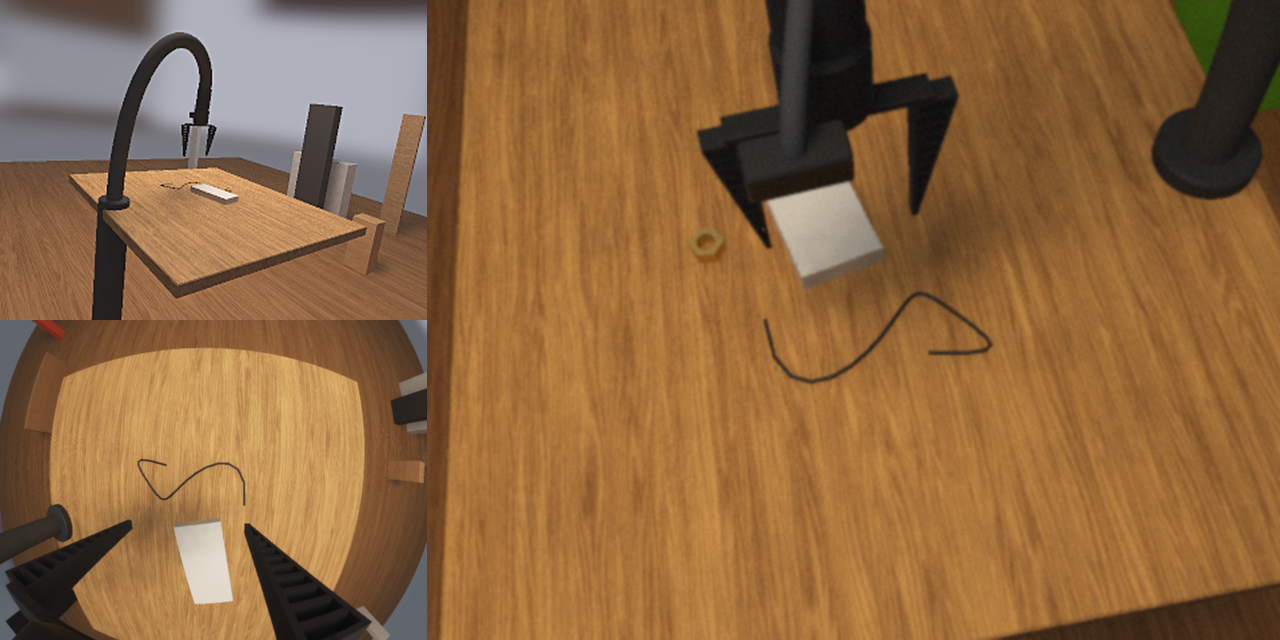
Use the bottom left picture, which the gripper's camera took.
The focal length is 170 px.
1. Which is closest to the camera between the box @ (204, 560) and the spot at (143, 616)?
the box @ (204, 560)
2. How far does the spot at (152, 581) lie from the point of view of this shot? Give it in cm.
27.5 centimeters
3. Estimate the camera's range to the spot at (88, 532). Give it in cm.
27.1 centimeters
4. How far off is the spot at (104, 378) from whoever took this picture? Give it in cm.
24.4 centimeters
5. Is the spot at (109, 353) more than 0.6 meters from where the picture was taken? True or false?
true
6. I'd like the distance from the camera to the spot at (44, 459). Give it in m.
1.217 meters
